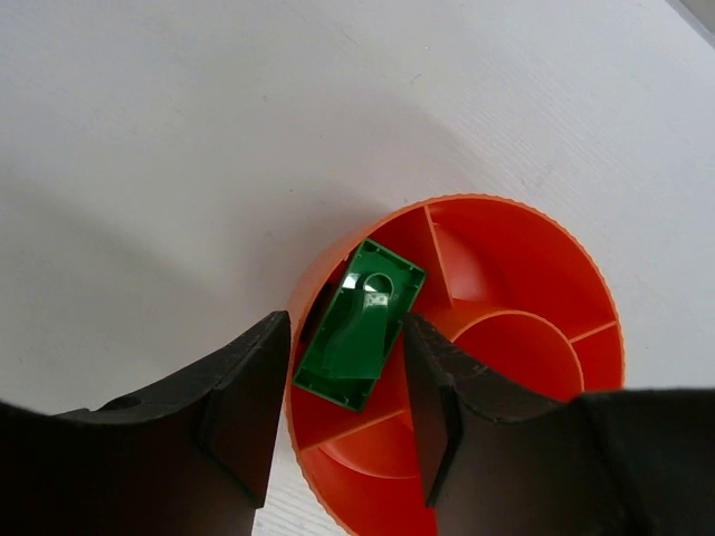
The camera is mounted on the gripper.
> Find the depth of the spot at pixel x=3, y=125.
A. 0.212 meters
B. 0.406 meters
A.
> Estimate how far from the lens the spot at pixel x=575, y=118 is.
A. 1.365 meters
B. 0.632 meters
C. 0.293 meters
D. 0.136 meters
C.
> How far is the spot at pixel x=623, y=106 located from the spot at pixel x=3, y=125?
A. 1.573 meters
B. 3.230 meters
C. 0.766 meters
D. 0.373 meters
D.
> Less than 0.3 meters from the camera: is that where the spot at pixel x=501, y=312 is?
A. No
B. Yes
B.
> Distance between the spot at pixel x=618, y=268 and the spot at pixel x=575, y=118 please
A. 0.107 meters
B. 0.261 meters
C. 0.167 meters
D. 0.069 meters
A.
> I need the depth offset of the spot at pixel x=618, y=268 relative to the spot at pixel x=585, y=290, please.
A. 0.113 meters
B. 0.064 meters
A.
> Need depth of the spot at pixel x=623, y=106 from the camera.
A. 0.302 meters
B. 0.194 meters
C. 0.125 meters
D. 0.471 meters
A.
